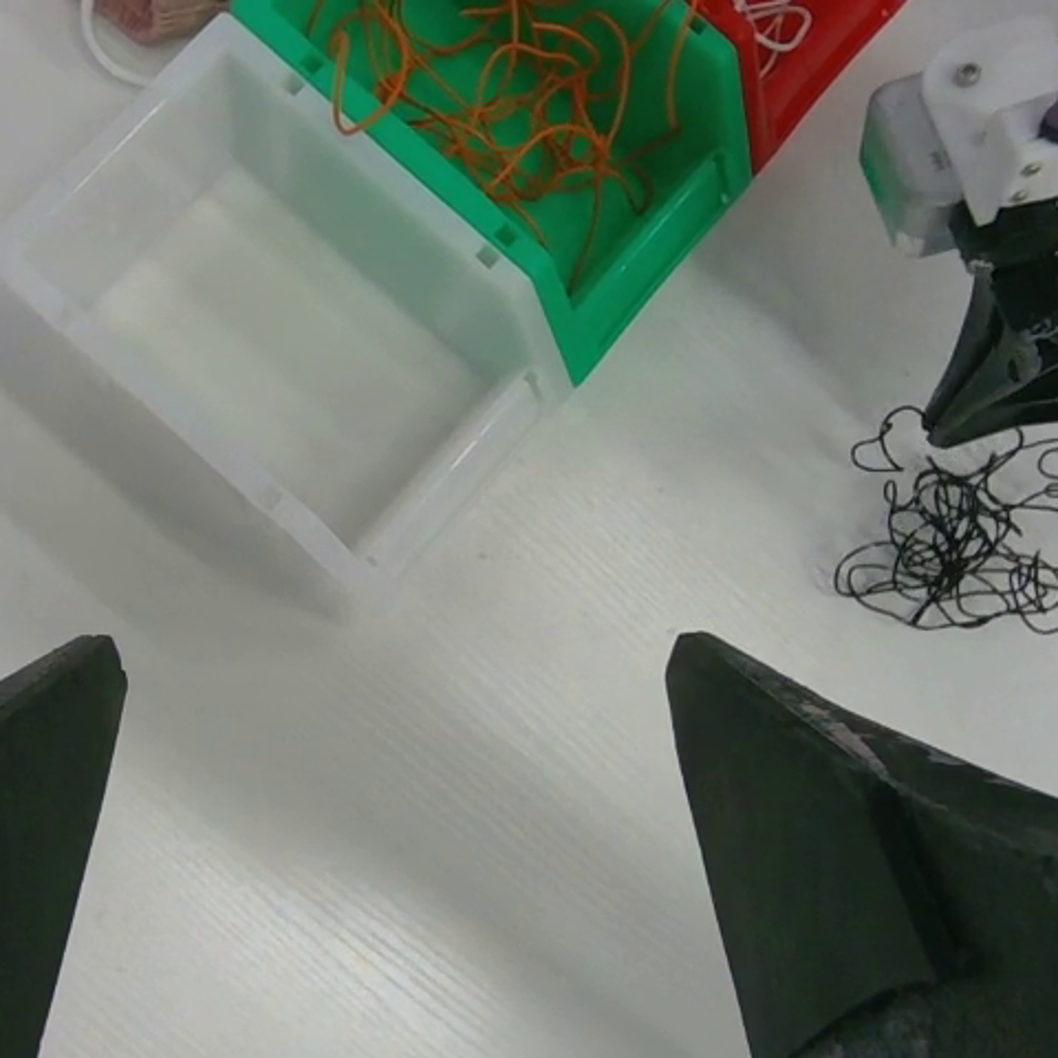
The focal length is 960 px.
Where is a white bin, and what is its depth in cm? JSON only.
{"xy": [236, 254], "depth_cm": 39.3}
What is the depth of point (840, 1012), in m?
0.091
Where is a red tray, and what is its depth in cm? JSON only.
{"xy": [783, 93], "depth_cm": 38.4}
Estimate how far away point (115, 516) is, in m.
0.378
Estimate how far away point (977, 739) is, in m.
0.415
